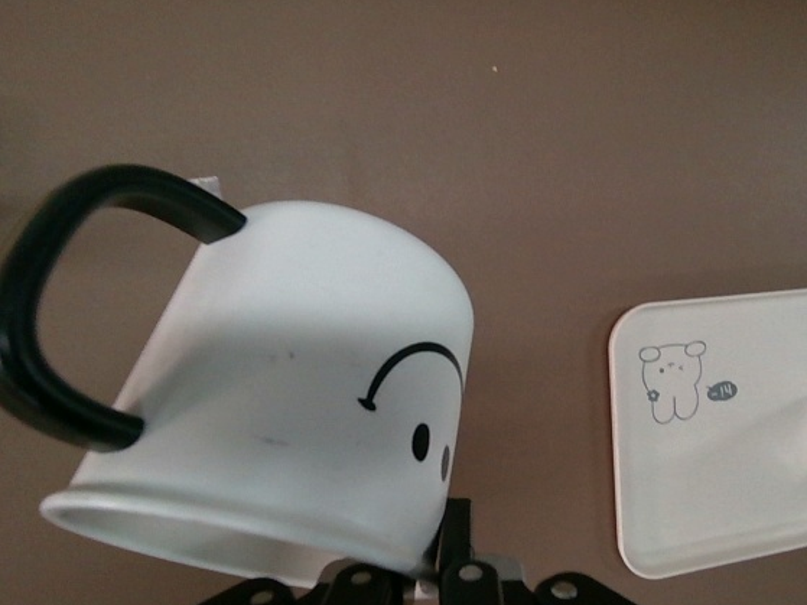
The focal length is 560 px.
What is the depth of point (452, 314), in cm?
14.1
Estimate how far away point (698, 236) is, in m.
0.439
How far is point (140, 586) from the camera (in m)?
0.360
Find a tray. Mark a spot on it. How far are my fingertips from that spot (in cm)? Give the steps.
Where the fingertips would meet: pixel (431, 532), depth ≈ 16.4 cm
Tray: pixel (716, 379), depth ≈ 45.0 cm
Ahead = object depth - fingertip depth = 45.0 - 16.4 = 28.6 cm
Right of the fingertips ≈ 21.2 cm
Down from the fingertips ≈ -1.6 cm
Total distance = √(ahead² + right² + down²) = √(28.6² + 21.2² + (-1.6)²) = 35.6 cm
